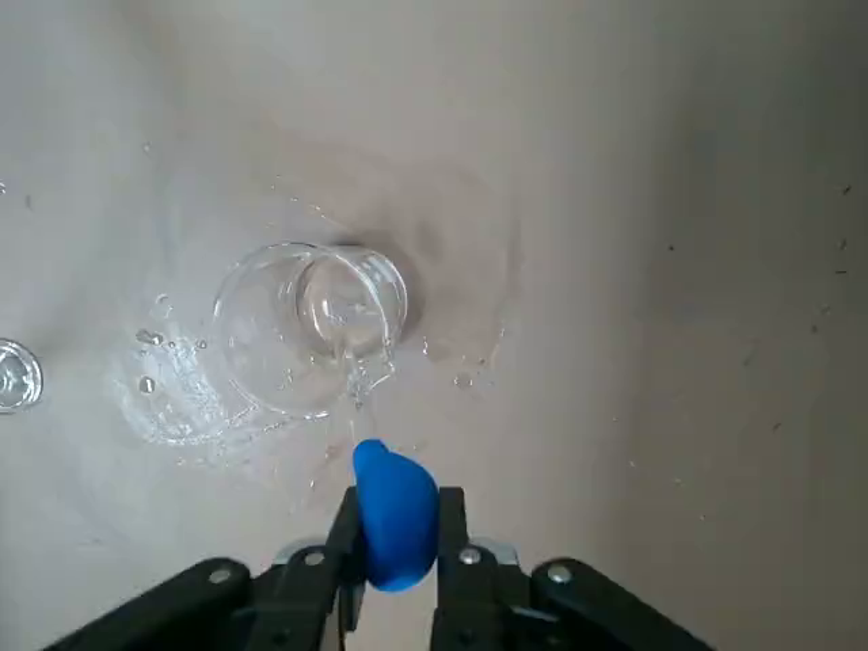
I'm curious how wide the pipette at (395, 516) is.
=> Roughly 2 centimeters.
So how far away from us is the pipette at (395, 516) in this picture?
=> Roughly 13 centimeters.
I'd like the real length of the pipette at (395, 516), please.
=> Roughly 3 centimeters.
